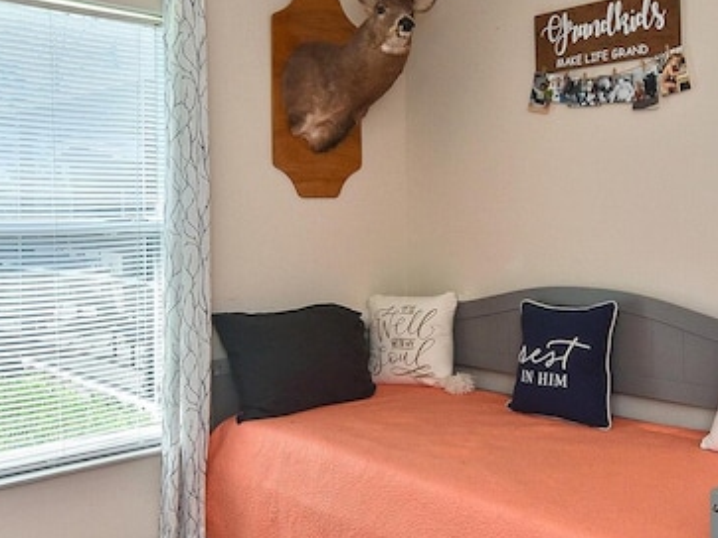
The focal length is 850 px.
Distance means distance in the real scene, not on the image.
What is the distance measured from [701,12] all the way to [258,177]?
172 cm

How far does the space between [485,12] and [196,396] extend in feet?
6.51

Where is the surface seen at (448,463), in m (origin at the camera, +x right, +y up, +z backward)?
(0.26, -0.58, -2.51)

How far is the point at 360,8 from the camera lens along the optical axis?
3743 millimetres

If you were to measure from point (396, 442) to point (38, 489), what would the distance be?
1.21 metres

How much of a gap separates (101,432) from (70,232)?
71 cm

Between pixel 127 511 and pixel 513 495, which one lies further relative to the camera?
pixel 127 511

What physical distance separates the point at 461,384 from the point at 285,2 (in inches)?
67.8

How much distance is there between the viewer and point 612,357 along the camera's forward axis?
3095mm

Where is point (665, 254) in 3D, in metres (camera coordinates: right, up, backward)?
(1.09, 0.05, -3.04)

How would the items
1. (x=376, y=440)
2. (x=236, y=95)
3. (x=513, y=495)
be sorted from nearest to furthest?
1. (x=513, y=495)
2. (x=376, y=440)
3. (x=236, y=95)

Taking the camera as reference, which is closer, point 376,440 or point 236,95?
point 376,440

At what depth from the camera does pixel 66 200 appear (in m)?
2.83

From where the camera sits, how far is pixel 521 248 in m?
3.49

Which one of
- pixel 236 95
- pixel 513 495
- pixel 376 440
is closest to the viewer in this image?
pixel 513 495

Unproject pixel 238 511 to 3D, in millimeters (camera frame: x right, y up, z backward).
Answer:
(-428, -858, -2991)

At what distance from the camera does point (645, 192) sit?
309 cm

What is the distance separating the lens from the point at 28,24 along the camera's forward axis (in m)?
2.72

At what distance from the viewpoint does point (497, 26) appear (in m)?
3.55

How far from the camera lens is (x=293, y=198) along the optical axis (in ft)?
11.5

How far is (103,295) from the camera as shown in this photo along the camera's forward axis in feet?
9.65

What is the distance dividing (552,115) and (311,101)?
97 centimetres

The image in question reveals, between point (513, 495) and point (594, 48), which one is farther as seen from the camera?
point (594, 48)
